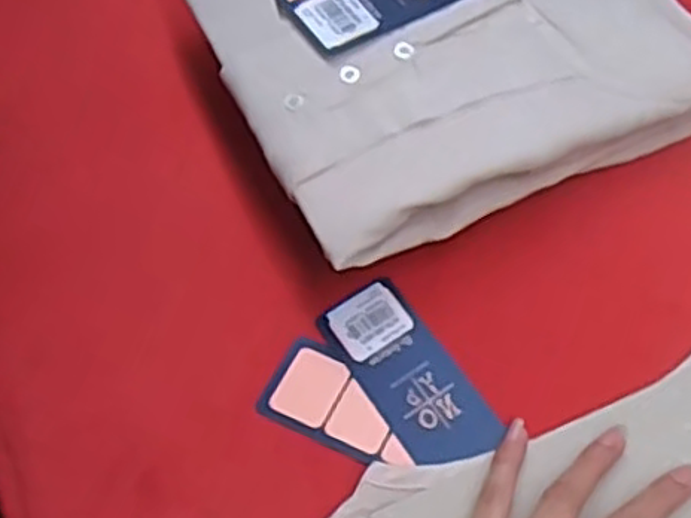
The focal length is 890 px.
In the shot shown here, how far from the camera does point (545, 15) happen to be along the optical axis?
48.3cm

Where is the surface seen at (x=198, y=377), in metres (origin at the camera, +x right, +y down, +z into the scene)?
(-0.071, 0.059, 0.460)

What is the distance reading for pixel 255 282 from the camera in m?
0.477

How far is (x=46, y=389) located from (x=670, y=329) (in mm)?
311

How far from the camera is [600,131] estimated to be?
17.60 inches

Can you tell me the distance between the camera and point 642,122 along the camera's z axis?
1.491 feet

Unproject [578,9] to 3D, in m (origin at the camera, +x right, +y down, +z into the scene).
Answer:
(0.130, -0.139, 0.487)

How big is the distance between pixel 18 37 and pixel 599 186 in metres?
0.343

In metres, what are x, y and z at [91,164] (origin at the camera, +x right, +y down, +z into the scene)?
(-0.137, -0.052, 0.519)

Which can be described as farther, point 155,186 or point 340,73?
point 155,186

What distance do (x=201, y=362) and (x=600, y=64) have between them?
0.260m

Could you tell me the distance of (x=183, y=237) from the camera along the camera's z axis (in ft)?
1.623

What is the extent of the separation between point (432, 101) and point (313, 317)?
0.125 m

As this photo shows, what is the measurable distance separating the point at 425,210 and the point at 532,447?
0.126 m

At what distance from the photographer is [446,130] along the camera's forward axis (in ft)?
1.452

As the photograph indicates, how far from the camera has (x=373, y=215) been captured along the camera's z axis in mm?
427

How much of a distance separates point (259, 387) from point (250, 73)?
6.22 inches

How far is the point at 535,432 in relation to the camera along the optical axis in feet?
1.371

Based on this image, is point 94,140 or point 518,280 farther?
point 94,140

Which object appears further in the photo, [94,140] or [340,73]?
[94,140]

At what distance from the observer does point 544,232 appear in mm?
462
